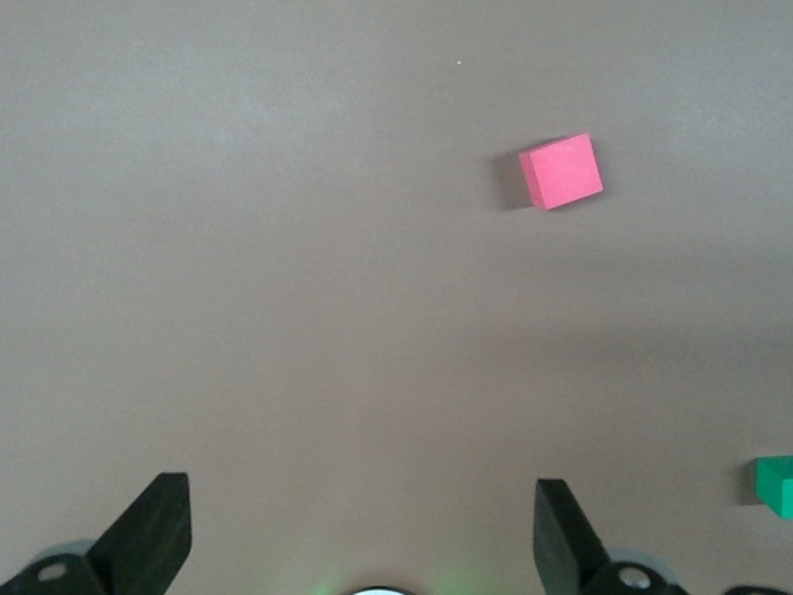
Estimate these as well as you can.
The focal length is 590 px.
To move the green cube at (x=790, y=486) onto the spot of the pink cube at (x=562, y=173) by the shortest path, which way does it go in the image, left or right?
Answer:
left
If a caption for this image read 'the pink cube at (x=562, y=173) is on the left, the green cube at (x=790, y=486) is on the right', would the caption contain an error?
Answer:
no
